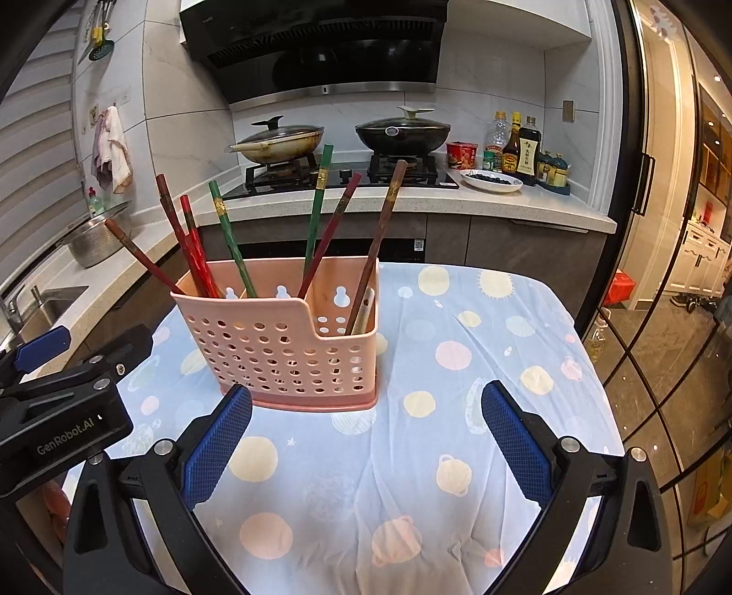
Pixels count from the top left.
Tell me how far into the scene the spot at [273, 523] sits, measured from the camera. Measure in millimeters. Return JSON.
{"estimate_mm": 184}

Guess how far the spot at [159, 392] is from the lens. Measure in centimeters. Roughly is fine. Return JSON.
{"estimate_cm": 29}

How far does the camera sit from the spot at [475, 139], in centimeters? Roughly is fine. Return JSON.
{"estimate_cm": 102}

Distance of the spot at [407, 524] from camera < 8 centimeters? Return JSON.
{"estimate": false}

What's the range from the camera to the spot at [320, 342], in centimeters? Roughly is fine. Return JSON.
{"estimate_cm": 22}

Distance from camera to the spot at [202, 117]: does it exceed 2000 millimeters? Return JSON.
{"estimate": false}

